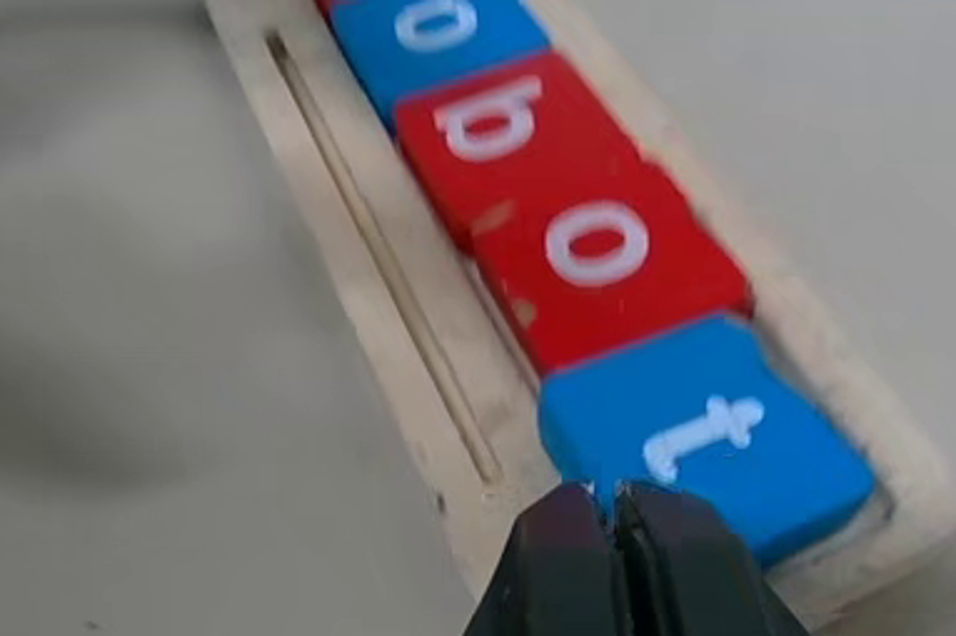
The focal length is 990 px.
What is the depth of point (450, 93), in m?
0.165
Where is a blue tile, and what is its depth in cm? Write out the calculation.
Position in the image: (685, 412)
Edge pixels: (612, 352), (789, 553)
Size in pixels = sqrt((789 - 612)^2 + (553 - 352)^2) = 268 px
Physical size ≈ 3.3 cm
Distance from the camera = focal length * physical size / size in pixels = 990 * 3.3 / 268 = 12.2 cm
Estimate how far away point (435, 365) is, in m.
0.143
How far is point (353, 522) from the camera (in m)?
0.132
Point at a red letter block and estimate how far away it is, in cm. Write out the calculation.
Position in the image: (597, 265)
Edge pixels: (496, 292), (703, 227)
Size in pixels = sqrt((703 - 496)^2 + (292 - 227)^2) = 217 px
Physical size ≈ 3.2 cm
Distance from the camera = focal length * physical size / size in pixels = 990 * 3.2 / 217 = 14.6 cm
